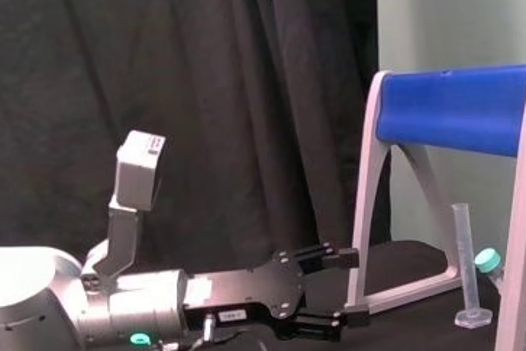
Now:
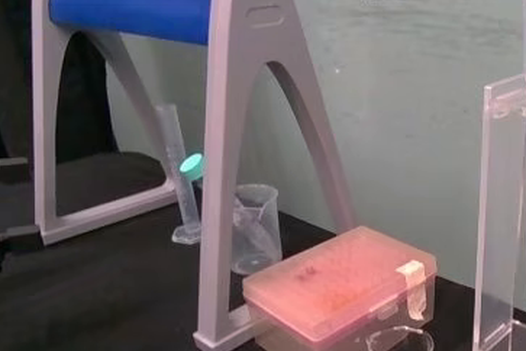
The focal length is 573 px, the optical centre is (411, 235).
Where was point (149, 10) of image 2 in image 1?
[463, 129]
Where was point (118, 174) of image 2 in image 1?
[407, 260]
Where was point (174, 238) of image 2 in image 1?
[456, 321]
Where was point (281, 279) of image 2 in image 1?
out of view
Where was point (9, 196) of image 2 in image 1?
[324, 275]
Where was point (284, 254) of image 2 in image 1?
out of view
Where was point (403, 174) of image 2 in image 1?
out of view
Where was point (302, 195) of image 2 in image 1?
out of view
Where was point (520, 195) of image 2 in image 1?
out of view
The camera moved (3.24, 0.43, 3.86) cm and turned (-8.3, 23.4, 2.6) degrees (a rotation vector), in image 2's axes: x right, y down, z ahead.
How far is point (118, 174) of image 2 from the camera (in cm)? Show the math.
Same point in image 1: (407, 260)
Lens distortion: small
With the camera's turn undone = (407, 260) rotated by (8.3, -23.4, -2.6) degrees = (157, 180)
Parallax in x = 157 - 118 = 39 px
Pixels from centre = 157 - 411 = -254 px
Depth = (focal length * move right - pixels from centre * move ahead) / parallax = (573 * 3.24 - (-254) * 3.86) / 39 = (1856.52 - (-980.44)) / 39 = 2836.96 / 39 = 72.7 cm
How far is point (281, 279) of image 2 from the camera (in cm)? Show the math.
Same point in image 1: out of view, so can't triangulate
Depth ~ 39.8 cm
